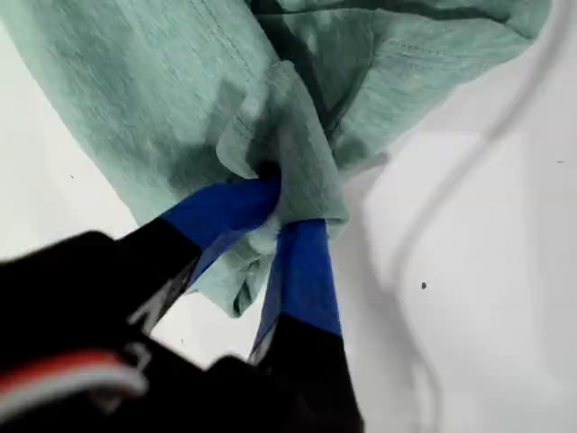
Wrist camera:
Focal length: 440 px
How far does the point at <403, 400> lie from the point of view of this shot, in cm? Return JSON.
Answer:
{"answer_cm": 22.5}
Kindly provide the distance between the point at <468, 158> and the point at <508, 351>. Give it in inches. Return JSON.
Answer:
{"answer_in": 3.5}
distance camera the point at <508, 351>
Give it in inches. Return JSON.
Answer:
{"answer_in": 7.6}
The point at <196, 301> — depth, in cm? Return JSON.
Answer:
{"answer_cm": 24.8}
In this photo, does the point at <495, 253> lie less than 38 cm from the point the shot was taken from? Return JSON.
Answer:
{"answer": true}
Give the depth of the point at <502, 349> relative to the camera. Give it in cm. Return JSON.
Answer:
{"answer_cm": 19.5}
